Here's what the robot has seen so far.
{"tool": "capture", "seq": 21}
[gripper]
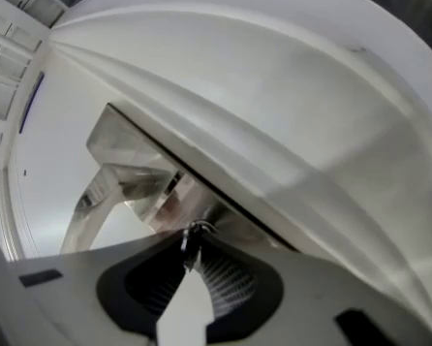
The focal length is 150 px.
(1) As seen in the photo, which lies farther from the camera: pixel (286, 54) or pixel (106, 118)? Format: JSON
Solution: {"result": "pixel (106, 118)"}
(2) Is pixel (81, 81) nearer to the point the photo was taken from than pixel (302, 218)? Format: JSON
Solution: {"result": false}
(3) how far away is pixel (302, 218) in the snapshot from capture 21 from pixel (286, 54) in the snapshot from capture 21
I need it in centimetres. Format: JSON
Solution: {"result_cm": 10.1}
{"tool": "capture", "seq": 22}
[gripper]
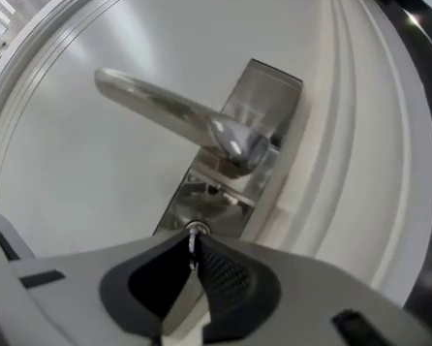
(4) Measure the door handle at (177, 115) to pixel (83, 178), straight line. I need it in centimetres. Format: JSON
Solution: {"result_cm": 15.7}
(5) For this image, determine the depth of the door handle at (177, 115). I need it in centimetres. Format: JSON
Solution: {"result_cm": 7.3}
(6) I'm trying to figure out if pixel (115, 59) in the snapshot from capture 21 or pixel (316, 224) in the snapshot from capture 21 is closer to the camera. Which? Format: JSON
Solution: {"result": "pixel (316, 224) in the snapshot from capture 21"}
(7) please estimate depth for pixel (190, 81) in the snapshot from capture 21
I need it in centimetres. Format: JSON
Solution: {"result_cm": 9.3}
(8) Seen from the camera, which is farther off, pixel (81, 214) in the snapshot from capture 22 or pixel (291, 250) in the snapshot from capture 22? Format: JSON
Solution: {"result": "pixel (81, 214) in the snapshot from capture 22"}
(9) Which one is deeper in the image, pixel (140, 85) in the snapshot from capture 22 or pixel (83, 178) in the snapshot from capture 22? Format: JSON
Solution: {"result": "pixel (83, 178) in the snapshot from capture 22"}
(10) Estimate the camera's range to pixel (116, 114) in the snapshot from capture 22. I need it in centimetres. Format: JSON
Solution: {"result_cm": 14.1}
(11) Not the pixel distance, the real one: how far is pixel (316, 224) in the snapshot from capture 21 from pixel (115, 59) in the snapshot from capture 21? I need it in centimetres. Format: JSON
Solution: {"result_cm": 23.9}
